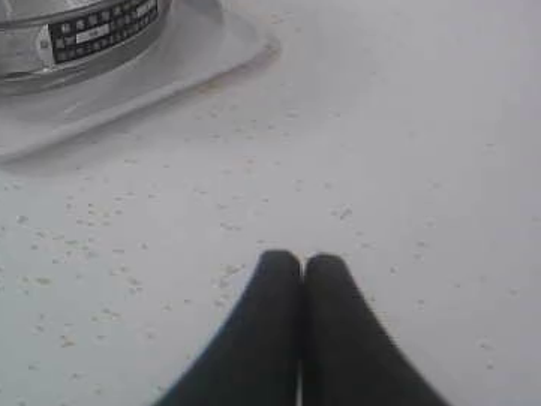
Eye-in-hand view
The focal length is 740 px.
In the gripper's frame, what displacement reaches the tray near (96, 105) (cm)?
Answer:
Move the gripper 11.3 cm to the left, 7.3 cm down and 29.6 cm forward.
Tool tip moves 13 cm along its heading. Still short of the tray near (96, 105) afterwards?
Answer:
Yes
